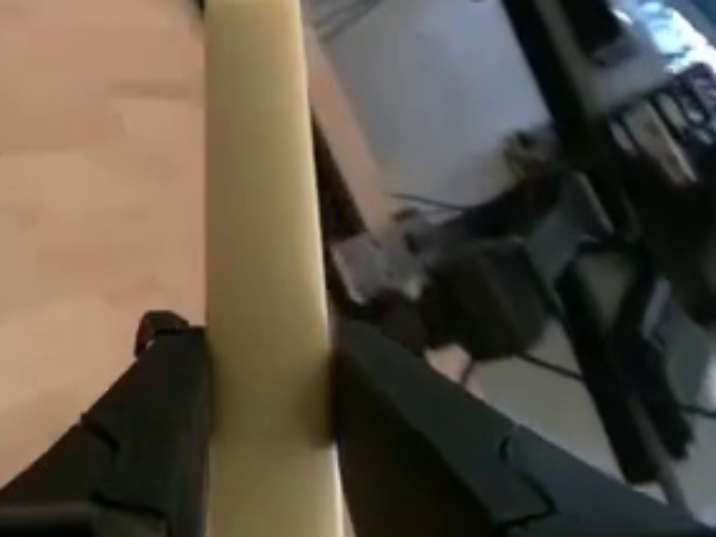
Question: How far from the camera would you say the knife at pixel column 265, row 278 is?
Answer: 97 millimeters.

Question: Depth check: which is nearer the camera, pixel column 144, row 107 or pixel column 311, row 444?
Answer: Pixel column 311, row 444.

Question: Range to pixel column 124, row 354?
Answer: 485 millimeters.

Question: Find the difference in distance from the camera, pixel column 462, row 233 versus pixel column 278, row 364.
Answer: 700 millimeters.

Question: Pixel column 119, row 427 or pixel column 172, row 250: which one is nearer the camera?
Answer: Pixel column 119, row 427.

